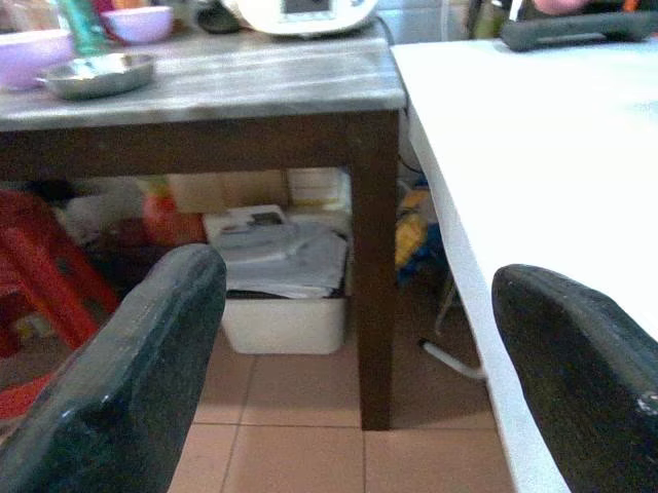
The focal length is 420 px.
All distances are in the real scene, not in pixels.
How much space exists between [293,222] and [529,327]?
101.2 centimetres

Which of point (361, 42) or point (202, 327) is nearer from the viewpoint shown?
point (202, 327)

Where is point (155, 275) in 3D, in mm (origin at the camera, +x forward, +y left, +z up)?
(82, 35, -6)

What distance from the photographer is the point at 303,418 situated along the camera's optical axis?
936 millimetres

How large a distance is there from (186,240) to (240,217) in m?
0.237

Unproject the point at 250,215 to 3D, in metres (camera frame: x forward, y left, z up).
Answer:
(1.063, 0.210, 0.080)

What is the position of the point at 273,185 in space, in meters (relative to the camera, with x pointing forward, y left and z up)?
(1.073, 0.151, 0.158)

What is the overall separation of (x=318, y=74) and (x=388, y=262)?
0.922 feet

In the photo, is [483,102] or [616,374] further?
[483,102]

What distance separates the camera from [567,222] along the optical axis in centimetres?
22.7

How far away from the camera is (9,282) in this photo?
0.803 meters

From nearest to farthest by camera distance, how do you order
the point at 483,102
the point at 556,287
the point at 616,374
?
the point at 616,374, the point at 556,287, the point at 483,102

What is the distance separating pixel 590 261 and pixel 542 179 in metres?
0.092

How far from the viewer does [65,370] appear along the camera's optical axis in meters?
0.061

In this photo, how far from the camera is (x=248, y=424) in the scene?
0.933 meters

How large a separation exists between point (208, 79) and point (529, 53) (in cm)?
46.4

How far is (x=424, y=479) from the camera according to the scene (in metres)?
0.815

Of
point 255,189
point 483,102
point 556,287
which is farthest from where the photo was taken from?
point 255,189

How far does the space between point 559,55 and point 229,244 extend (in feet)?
2.555

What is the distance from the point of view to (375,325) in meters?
0.711

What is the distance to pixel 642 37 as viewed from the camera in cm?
59.9

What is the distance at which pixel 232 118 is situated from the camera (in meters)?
0.471

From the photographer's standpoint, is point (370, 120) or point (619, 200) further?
point (370, 120)
